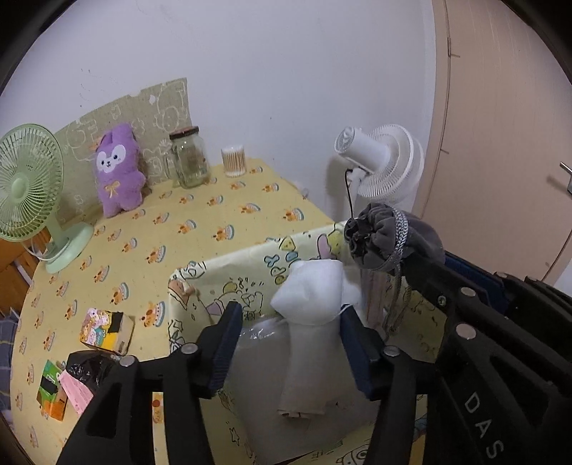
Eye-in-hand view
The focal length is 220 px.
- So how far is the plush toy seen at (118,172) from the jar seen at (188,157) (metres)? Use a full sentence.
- distance from the plush toy seen at (118,172) to the jar seen at (188,157) is roughly 0.177 metres
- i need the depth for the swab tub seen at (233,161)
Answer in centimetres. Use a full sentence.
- Relative to the camera, the swab tub seen at (233,161) sits at a depth of 48.8 centimetres.
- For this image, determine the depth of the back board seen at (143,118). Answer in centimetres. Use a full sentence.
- The back board seen at (143,118) has a depth from the camera of 40.0 centimetres.
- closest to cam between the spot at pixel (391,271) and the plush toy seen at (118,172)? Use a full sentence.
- Of the plush toy seen at (118,172) and the spot at pixel (391,271), the one nearer the lens is the spot at pixel (391,271).
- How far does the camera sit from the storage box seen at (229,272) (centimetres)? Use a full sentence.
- Relative to the camera, the storage box seen at (229,272) sits at a depth of 15.4 centimetres.
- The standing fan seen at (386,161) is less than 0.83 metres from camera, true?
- yes
